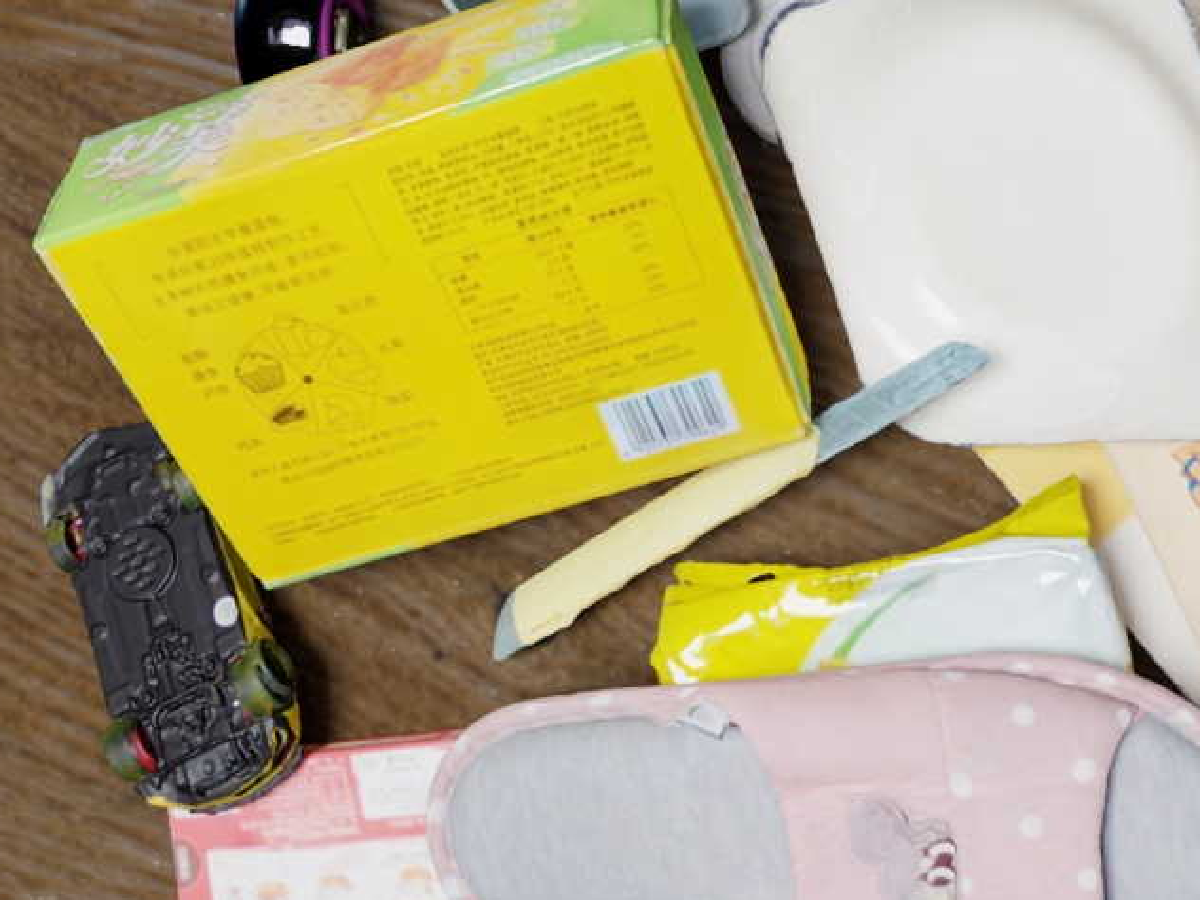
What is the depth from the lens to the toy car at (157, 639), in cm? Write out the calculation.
Opposite edges: (122, 427), (226, 809)
True size parallel to the image plane ≈ 14.9 cm
Size in pixels = √((226 - 122)² + (809 - 427)²) = 396 px
Focal length ≈ 1740 px
Depth = focal length · true size / size in pixels = 1740 · 14.9 / 396 = 65.5 cm
